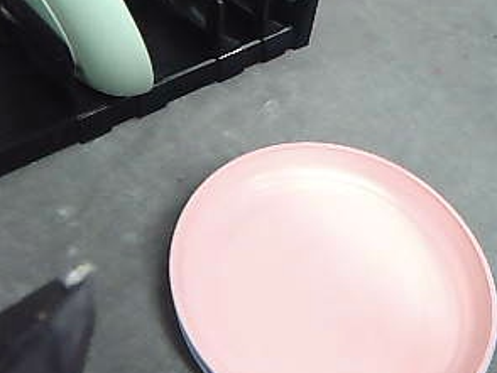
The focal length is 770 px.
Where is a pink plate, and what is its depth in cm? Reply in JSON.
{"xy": [333, 296], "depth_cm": 48.1}
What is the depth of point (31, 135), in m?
0.499
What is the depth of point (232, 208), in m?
0.495
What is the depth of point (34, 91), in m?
0.544
